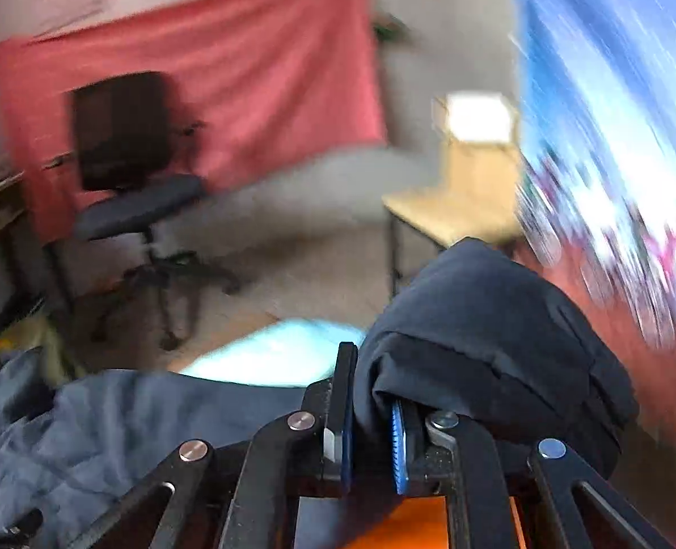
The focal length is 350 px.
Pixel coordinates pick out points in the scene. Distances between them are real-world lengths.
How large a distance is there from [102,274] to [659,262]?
212.7 cm

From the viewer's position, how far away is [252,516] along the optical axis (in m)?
0.05

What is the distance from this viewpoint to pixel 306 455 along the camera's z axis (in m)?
0.07

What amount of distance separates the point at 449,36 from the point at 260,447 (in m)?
2.20

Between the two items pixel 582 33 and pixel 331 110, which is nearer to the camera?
pixel 582 33

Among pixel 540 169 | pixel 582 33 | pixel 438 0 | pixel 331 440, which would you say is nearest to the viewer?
pixel 331 440

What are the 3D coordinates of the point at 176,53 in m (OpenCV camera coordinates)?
(-0.746, -0.965, 1.196)

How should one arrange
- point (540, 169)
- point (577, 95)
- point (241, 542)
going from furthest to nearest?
point (540, 169) > point (577, 95) > point (241, 542)

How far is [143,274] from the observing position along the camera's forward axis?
1.28 m

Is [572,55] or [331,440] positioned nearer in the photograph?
[331,440]

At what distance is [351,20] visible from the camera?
56.32 inches

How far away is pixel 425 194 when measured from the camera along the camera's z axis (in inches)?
43.84

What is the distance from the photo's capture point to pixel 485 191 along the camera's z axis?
1032mm

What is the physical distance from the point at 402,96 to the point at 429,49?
345 millimetres

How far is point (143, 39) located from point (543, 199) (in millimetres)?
1660

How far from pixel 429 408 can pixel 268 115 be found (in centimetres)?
167.9

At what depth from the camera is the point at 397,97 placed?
171.2cm

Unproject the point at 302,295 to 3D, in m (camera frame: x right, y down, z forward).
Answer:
(-0.146, 0.087, 1.427)

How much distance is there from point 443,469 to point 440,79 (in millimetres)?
2116

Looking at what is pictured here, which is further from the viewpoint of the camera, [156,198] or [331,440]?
[156,198]

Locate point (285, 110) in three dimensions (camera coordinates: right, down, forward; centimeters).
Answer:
(-26.6, -78.8, 154.3)

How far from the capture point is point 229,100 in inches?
55.47

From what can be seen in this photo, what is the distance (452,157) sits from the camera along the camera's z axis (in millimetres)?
1150
